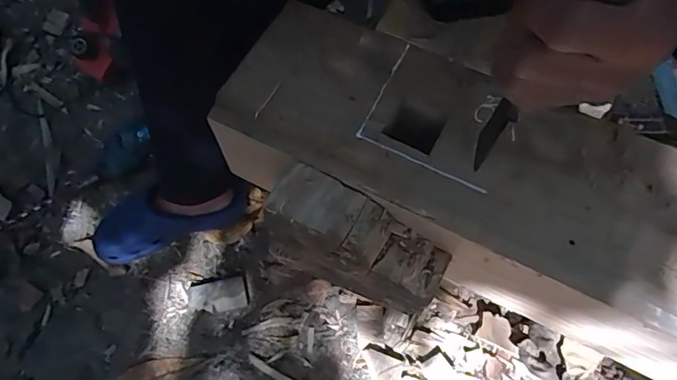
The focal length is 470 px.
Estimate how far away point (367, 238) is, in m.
0.423
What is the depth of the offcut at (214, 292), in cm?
79.1
